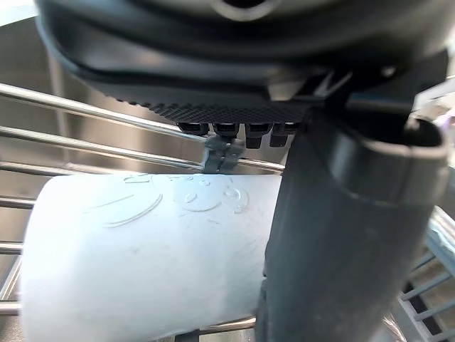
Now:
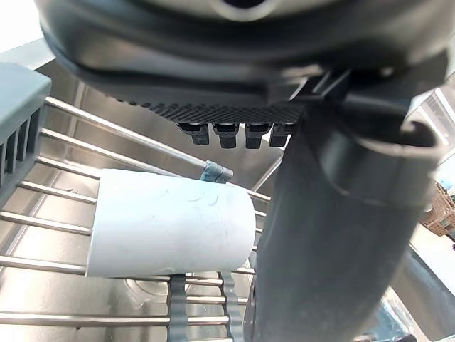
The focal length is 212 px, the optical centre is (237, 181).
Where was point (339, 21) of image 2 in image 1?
on the gripper
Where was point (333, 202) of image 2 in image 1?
on the gripper
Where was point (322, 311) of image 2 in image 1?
moved
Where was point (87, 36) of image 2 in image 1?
on the gripper
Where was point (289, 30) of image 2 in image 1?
on the gripper
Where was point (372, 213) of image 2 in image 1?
on the gripper
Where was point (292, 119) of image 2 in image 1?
on the gripper
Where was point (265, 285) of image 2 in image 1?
on the gripper
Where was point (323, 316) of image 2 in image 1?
moved
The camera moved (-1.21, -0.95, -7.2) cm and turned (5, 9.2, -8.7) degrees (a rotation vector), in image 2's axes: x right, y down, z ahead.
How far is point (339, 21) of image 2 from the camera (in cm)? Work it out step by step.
Same point in image 1: it moves with the camera, so can't triangulate
Estimated depth ≈ 3.7 cm
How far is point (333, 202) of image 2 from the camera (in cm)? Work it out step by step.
Same point in image 1: it moves with the camera, so can't triangulate
Estimated depth ≈ 4.9 cm
